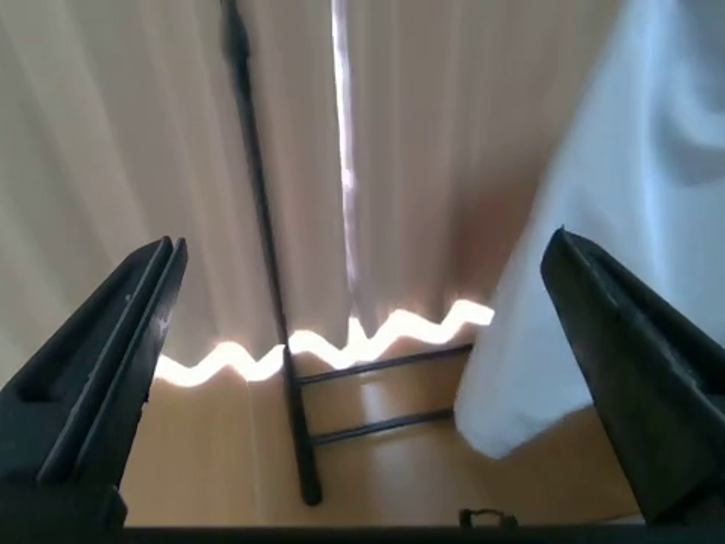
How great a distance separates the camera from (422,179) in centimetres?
103.3

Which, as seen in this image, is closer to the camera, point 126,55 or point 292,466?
point 126,55

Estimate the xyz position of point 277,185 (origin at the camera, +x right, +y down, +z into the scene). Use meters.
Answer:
(-0.175, -0.177, 1.000)

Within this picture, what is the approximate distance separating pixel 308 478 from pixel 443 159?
0.714 meters

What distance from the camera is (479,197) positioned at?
1093 mm

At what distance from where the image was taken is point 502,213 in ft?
3.726

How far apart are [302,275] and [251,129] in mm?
527

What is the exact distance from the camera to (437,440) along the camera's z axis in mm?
1112

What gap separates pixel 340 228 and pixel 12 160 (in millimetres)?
619

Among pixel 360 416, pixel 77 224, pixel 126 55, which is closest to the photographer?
pixel 126 55

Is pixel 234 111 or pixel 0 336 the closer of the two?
pixel 234 111

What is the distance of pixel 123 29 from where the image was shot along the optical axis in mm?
735

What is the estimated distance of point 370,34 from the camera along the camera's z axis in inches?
32.01

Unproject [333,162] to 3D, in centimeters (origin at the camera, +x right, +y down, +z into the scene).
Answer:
(-5.8, -21.1, 95.3)

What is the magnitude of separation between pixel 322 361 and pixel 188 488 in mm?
434

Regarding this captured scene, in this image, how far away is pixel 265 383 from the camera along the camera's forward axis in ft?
4.028

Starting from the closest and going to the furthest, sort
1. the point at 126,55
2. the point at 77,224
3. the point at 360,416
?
the point at 126,55 → the point at 77,224 → the point at 360,416

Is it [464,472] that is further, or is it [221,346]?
[221,346]

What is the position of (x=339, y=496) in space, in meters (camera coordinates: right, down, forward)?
(-0.050, 0.466, 1.028)

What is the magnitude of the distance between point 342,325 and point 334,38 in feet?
2.231

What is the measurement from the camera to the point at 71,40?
2.284 ft

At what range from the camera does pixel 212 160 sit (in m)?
0.905

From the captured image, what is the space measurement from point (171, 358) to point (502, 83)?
960 millimetres
